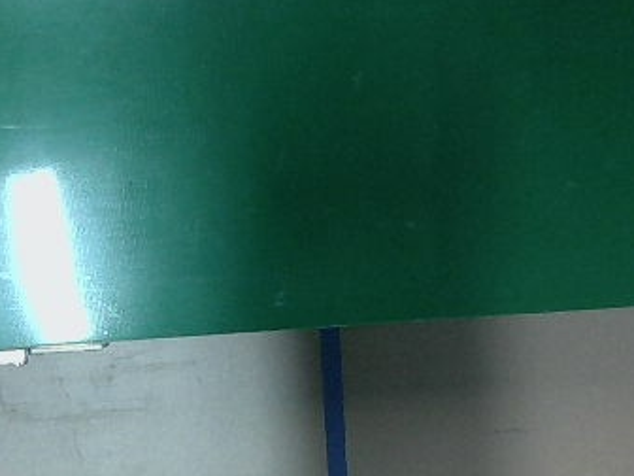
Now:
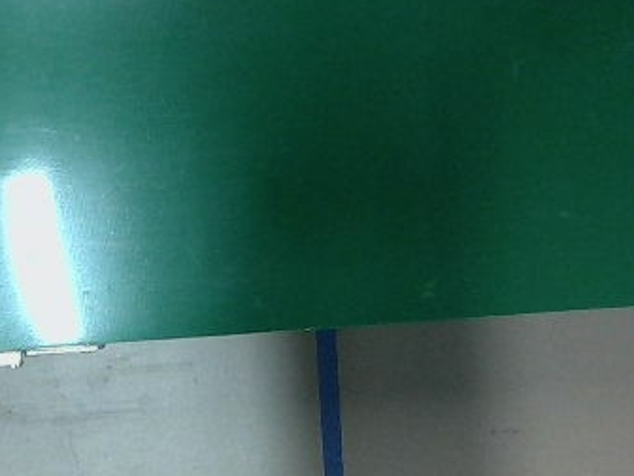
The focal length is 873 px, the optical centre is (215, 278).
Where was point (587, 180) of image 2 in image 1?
[591, 178]
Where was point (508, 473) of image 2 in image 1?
[512, 472]
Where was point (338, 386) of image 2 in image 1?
[342, 385]
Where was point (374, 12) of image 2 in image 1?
[378, 10]
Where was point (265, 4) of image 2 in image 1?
[269, 3]
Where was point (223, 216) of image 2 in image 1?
[227, 214]
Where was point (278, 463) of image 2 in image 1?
[282, 462]
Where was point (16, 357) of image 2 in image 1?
[20, 356]
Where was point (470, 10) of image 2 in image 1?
[474, 8]
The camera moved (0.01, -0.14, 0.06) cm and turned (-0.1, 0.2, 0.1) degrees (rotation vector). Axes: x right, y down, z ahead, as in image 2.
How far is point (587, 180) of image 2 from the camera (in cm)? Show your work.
Same point in image 1: (591, 178)
Lens distortion: small
Corrected for the turn = (591, 178) rotated by (0.1, -0.2, -0.1) degrees = (587, 176)
Shift in y = 176 - 180 = -4 px, too small to triangulate
Estimated depth ~ 34.9 cm
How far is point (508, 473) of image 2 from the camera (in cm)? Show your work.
Same point in image 1: (512, 472)
Lens distortion: small
Corrected for the turn = (512, 472) rotated by (0.1, -0.2, -0.1) degrees = (509, 470)
Shift in y = 470 - 473 = -3 px, too small to triangulate
Estimated depth ~ 44.6 cm
